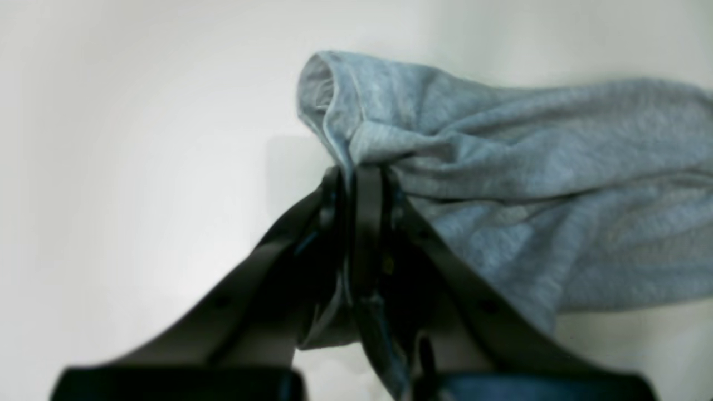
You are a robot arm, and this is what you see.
- From where this photo was taken, how far away is the spot at pixel (558,48)? Round it. Spell it out.
- twenty-three centimetres
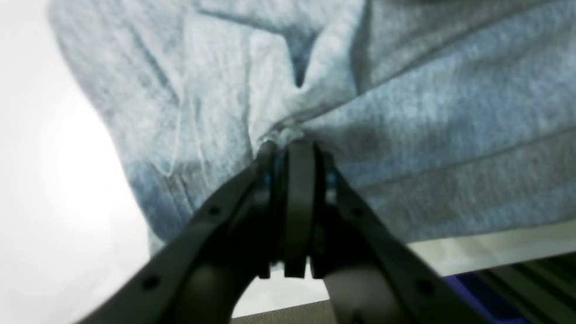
- From where this photo was taken, how far away is the spot at pixel (325,20)? Round it. Spell it out.
- thirteen centimetres
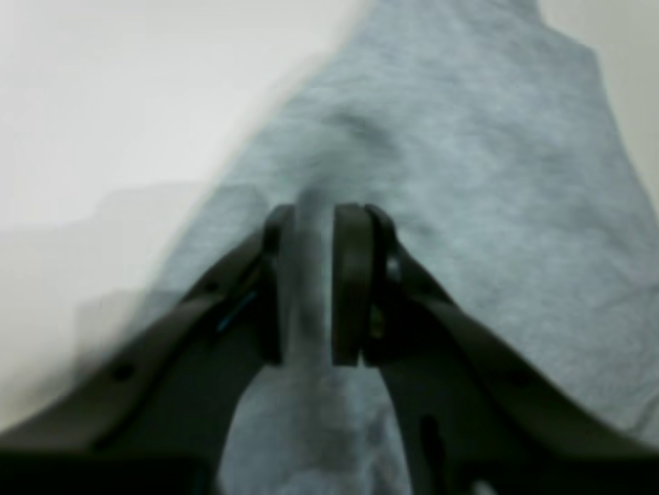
- From where this photo was taken, how far away is the spot at pixel (64,293)? Round it. Spell it out.
- fourteen centimetres
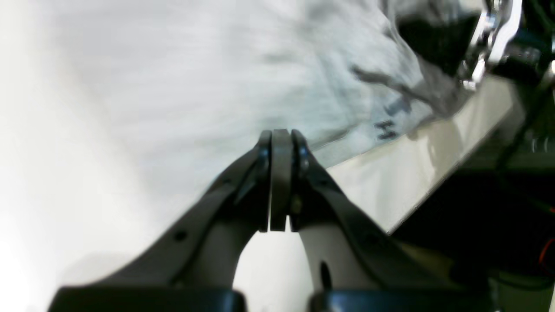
- From where this photo was taken, how far away is the spot at pixel (134,240)? Round it. Spell it out.
- seventeen centimetres
